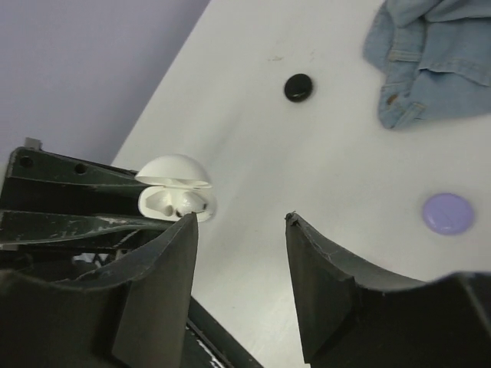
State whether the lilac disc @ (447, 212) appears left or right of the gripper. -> Horizontally, the lilac disc @ (447, 212) is offset from the gripper to the right.
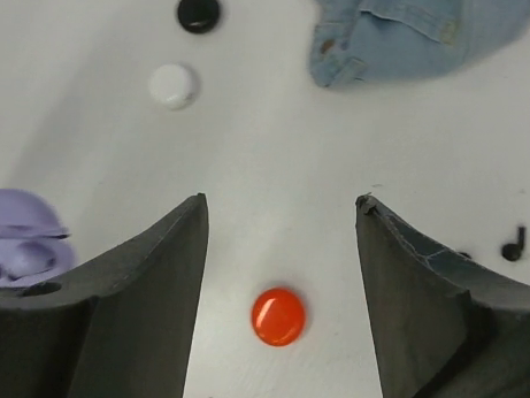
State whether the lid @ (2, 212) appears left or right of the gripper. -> Horizontally, the lid @ (2, 212) is offset from the gripper to the left.
